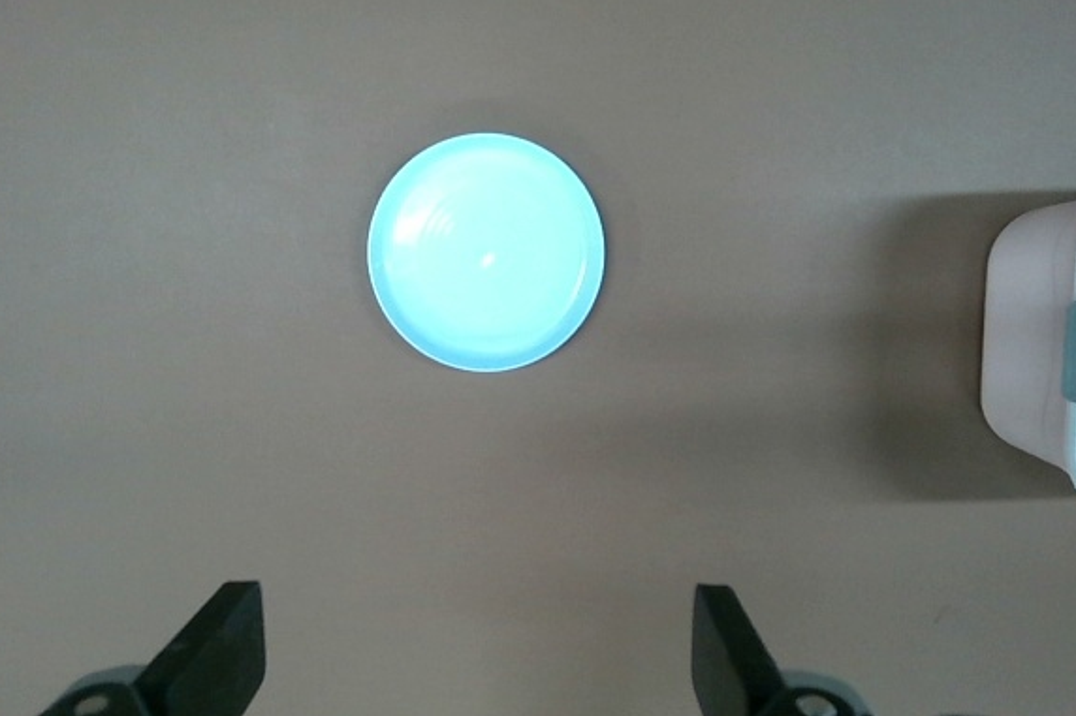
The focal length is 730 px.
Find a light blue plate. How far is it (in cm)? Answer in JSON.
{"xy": [486, 243], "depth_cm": 58.2}
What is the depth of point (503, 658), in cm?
63.2
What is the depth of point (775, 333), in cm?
60.0
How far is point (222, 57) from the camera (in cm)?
56.9
